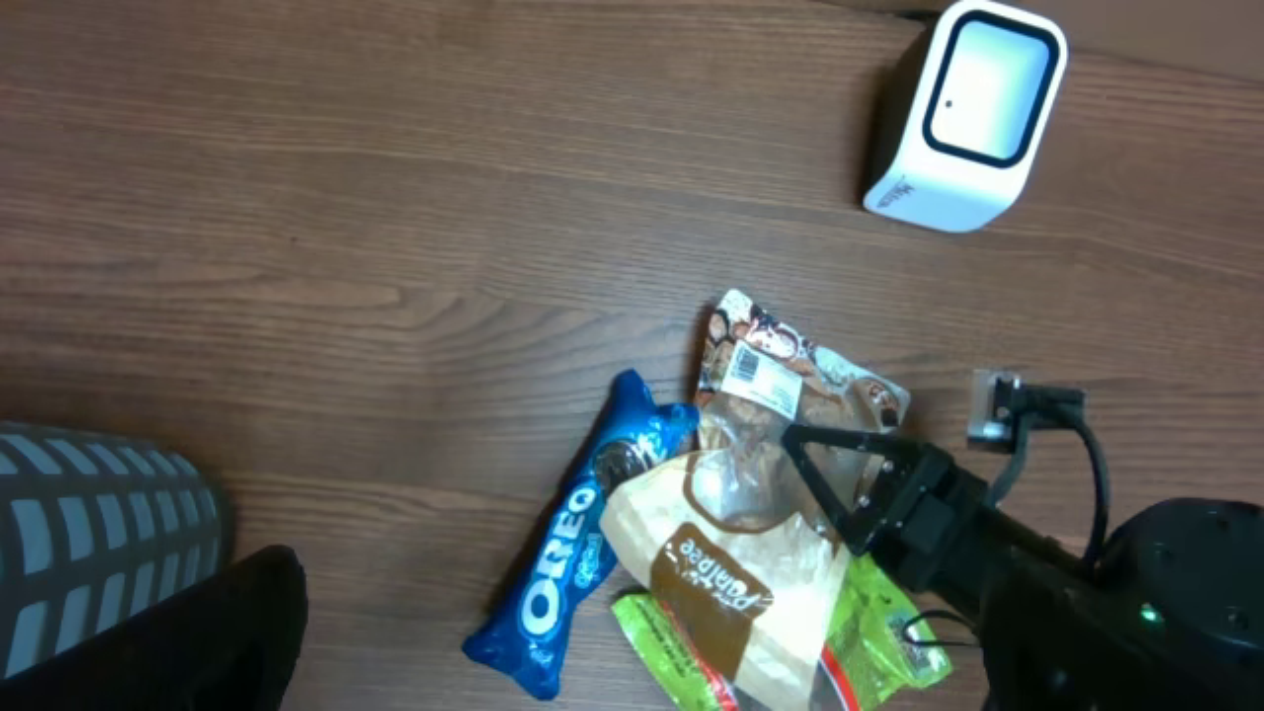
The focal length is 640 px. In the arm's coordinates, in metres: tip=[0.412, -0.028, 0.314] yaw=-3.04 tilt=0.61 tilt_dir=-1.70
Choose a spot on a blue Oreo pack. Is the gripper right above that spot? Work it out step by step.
Blue Oreo pack: at (520, 640)
Where the gripper would land: (553, 477)
Offset right in the image ≈ -0.017 m
Offset up in the image ≈ -0.089 m
Image right, in the arm's axes = (cos(yaw), sin(yaw)) = (cos(-3.04), sin(-3.04)) = (-0.995, -0.101)
Image up, in the arm's axes = (-sin(yaw), cos(yaw)) = (0.101, -0.995)
Move = offset right * image right + offset up * image up = -0.017 * (-0.995, -0.101) + (-0.089) * (0.101, -0.995) = (0.008, 0.090) m
Target = tip + move = (0.412, -0.028) + (0.008, 0.090) = (0.420, 0.062) m
Length of the move = sqrt(0.008^2 + 0.090^2) = 0.090 m
Lined up (within 0.02 m)? 0.090 >= 0.02, so no
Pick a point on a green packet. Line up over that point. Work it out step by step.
Green packet: at (871, 664)
Where the gripper would land: (553, 477)
Offset right in the image ≈ 0.202 m
Offset up in the image ≈ -0.115 m
Image right, in the arm's axes = (cos(yaw), sin(yaw)) = (cos(-3.04), sin(-3.04)) = (-0.995, -0.101)
Image up, in the arm's axes = (-sin(yaw), cos(yaw)) = (0.101, -0.995)
Move = offset right * image right + offset up * image up = 0.202 * (-0.995, -0.101) + (-0.115) * (0.101, -0.995) = (-0.213, 0.094) m
Target = tip + move = (0.412, -0.028) + (-0.213, 0.094) = (0.199, 0.066) m
Length of the move = sqrt((-0.213)^2 + 0.094^2) = 0.233 m
Lined up before the move (within 0.02 m)? 0.233 >= 0.02, so no
